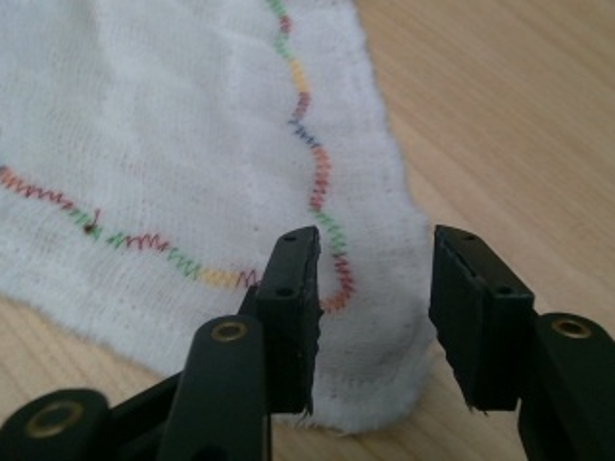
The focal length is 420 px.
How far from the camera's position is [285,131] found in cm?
13.7

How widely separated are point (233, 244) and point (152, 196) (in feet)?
0.120

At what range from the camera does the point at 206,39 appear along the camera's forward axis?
0.485ft

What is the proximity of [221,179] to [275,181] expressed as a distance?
17mm

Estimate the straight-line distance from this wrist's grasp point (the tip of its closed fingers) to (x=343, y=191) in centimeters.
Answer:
2.0

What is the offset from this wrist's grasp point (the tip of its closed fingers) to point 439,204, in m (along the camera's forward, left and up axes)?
(0.019, -0.024, 0.015)

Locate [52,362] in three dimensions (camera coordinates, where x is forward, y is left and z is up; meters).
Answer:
(0.110, 0.064, -0.033)

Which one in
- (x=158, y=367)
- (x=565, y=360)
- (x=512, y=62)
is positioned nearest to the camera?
(x=565, y=360)

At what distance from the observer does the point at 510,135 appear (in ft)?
0.462

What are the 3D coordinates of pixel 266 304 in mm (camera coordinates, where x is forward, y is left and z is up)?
(70, 7, -12)

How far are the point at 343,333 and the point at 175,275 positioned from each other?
0.042 metres

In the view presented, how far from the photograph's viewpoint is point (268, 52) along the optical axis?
0.484 feet

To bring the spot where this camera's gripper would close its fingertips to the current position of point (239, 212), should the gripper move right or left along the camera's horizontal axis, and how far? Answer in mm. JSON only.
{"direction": "left", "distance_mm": 36}

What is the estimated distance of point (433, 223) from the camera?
128mm

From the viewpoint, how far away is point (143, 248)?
102 mm

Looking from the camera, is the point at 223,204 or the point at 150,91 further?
the point at 150,91

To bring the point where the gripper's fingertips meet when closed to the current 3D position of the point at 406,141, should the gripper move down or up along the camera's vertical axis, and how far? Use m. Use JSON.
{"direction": "up", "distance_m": 0.036}

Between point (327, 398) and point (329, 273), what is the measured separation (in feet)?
0.100

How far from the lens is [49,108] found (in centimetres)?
13.5

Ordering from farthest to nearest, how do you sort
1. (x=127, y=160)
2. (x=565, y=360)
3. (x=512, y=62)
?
(x=512, y=62) → (x=127, y=160) → (x=565, y=360)

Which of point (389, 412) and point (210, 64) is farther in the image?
point (210, 64)

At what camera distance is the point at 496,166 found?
13.6 centimetres

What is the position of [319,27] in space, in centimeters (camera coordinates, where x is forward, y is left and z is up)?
(15.0, -0.5, 7.3)

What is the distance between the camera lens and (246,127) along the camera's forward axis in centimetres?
13.7

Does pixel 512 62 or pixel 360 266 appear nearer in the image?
pixel 360 266

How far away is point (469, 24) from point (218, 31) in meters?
0.095

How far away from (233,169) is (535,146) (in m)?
0.103
